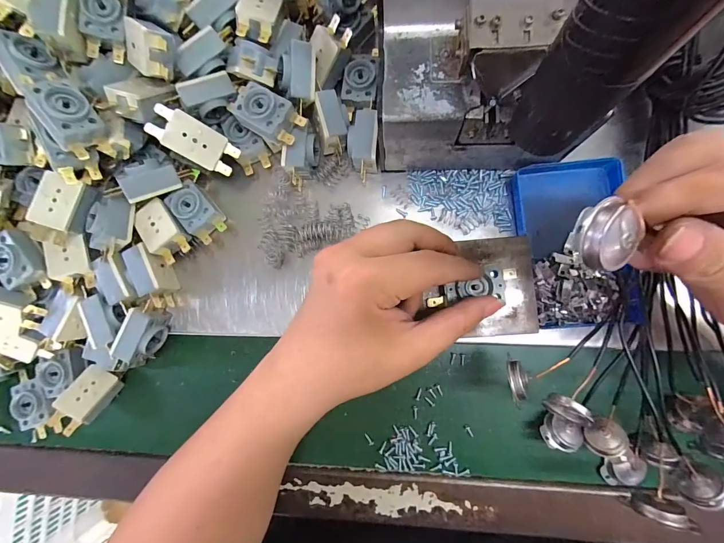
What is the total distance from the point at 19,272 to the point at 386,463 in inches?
11.65

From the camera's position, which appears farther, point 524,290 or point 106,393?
point 106,393

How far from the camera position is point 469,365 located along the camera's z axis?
0.885ft

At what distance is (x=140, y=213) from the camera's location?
0.256 m

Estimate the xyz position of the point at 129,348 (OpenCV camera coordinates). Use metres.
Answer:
(-0.166, 0.055, 0.246)

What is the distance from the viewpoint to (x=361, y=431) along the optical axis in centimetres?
27.1

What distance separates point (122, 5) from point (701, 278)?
35.4 cm

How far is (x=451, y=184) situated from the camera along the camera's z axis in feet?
0.848

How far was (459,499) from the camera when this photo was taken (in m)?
0.260

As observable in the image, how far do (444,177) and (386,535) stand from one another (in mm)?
271

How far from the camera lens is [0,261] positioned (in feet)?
0.775

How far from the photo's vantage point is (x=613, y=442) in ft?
0.786

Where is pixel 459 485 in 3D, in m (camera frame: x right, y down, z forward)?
(0.074, 0.161, 0.261)

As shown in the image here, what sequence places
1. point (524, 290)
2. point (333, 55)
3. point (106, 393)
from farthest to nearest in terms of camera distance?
point (106, 393), point (333, 55), point (524, 290)

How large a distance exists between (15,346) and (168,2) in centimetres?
27.3

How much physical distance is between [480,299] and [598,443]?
5.87 inches

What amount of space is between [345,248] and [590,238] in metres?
0.107

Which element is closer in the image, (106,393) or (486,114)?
(486,114)

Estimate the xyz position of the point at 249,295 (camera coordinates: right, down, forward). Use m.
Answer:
(-0.086, 0.018, 0.266)

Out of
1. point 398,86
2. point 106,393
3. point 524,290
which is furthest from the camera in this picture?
point 106,393

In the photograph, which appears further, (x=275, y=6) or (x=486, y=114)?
(x=275, y=6)

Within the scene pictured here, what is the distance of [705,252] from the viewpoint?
0.130 m

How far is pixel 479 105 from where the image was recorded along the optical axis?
0.186 m
